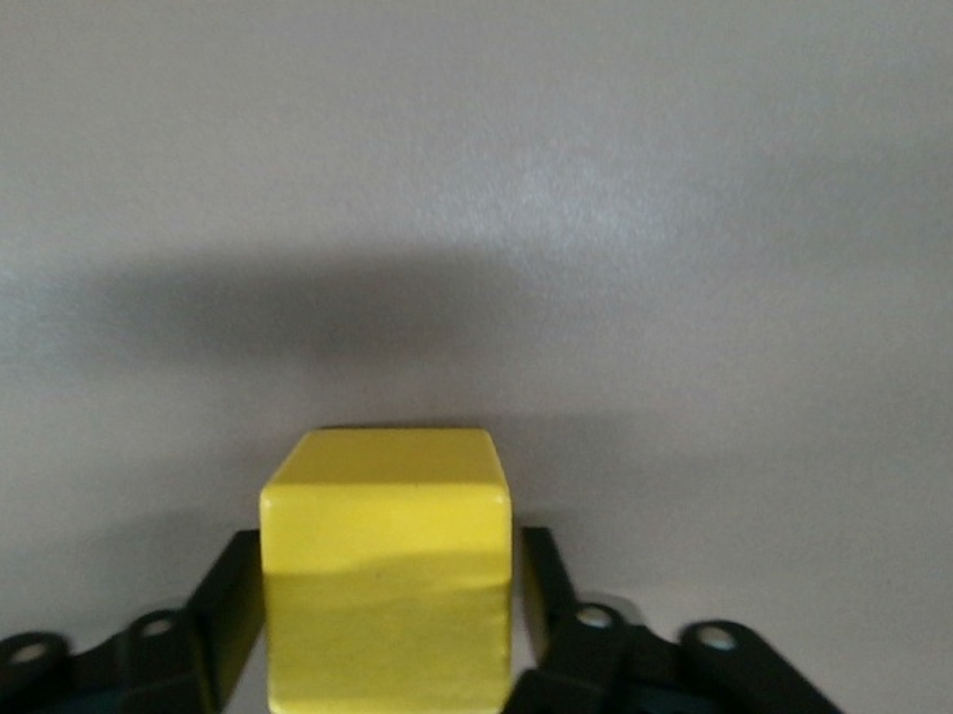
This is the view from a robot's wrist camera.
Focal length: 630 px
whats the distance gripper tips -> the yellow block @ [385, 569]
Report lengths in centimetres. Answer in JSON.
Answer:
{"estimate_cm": 4.2}
